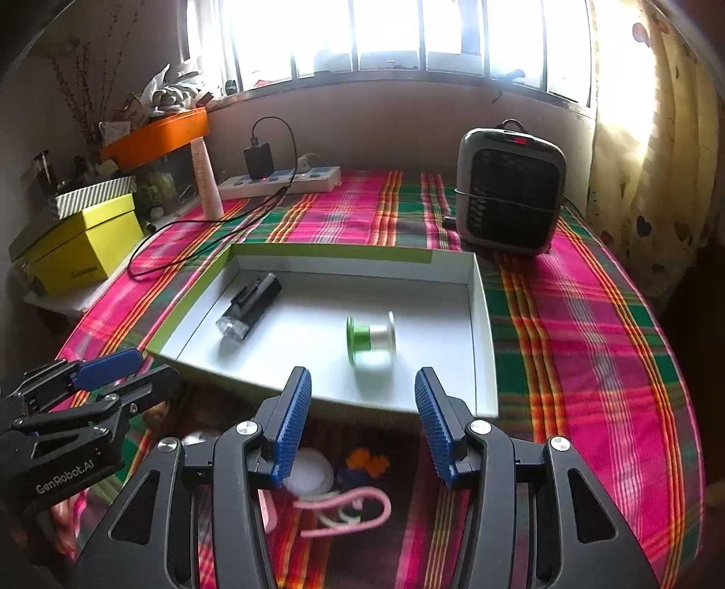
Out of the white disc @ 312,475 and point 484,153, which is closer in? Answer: the white disc @ 312,475
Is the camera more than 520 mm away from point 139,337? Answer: nope
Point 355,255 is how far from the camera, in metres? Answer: 0.247 m
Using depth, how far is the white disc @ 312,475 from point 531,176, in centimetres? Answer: 29.9 cm
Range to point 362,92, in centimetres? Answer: 45.3 cm
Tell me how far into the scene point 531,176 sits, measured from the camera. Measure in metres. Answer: 0.212 m
